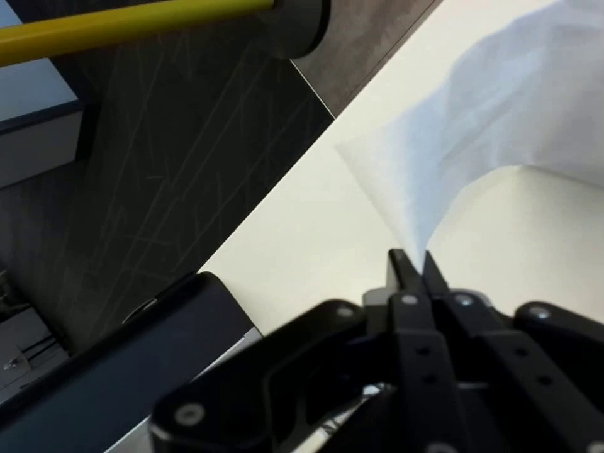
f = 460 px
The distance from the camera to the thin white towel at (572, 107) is one hundred ninety millimetres.
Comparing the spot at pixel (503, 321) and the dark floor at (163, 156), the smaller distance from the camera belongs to the spot at pixel (503, 321).
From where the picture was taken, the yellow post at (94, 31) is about nine hundred thirty-two millimetres away.
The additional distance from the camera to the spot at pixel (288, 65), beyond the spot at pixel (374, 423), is one thousand four hundred forty-seven millimetres.
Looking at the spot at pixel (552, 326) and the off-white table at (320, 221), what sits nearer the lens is the spot at pixel (552, 326).
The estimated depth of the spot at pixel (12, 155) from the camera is two thousand six hundred eighty-eight millimetres.
